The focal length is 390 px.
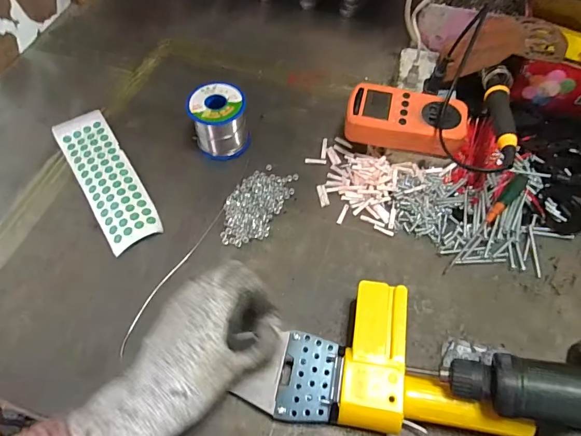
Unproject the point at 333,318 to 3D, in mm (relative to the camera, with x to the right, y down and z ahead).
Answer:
(42, 98, 378)

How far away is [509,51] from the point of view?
0.451 metres

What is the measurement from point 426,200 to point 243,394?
0.913 feet

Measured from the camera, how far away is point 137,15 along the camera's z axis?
0.633 meters

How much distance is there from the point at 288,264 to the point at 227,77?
0.299 metres

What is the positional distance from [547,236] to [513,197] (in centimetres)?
5.4

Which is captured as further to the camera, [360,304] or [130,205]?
[130,205]

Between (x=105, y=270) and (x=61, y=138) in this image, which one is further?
(x=61, y=138)

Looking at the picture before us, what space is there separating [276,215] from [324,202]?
5.7 centimetres

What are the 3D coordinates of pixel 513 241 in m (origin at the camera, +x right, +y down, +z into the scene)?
(0.240, 0.025, 0.414)

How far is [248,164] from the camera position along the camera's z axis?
1.544 feet

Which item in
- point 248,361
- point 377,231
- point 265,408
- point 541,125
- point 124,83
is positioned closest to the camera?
point 248,361

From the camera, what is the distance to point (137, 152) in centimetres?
47.3

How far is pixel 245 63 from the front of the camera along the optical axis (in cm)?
57.1

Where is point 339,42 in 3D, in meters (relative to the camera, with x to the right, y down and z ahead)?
(0.077, -0.277, 0.610)

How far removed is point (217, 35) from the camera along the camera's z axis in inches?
24.09

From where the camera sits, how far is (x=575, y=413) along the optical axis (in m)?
0.250

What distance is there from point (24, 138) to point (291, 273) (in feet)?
1.264

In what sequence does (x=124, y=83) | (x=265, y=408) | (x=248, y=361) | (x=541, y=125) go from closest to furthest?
(x=248, y=361), (x=265, y=408), (x=541, y=125), (x=124, y=83)

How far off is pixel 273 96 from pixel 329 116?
0.085 m

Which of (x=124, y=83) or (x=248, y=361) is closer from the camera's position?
(x=248, y=361)

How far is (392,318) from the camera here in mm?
323

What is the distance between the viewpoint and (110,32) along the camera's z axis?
2.031 ft
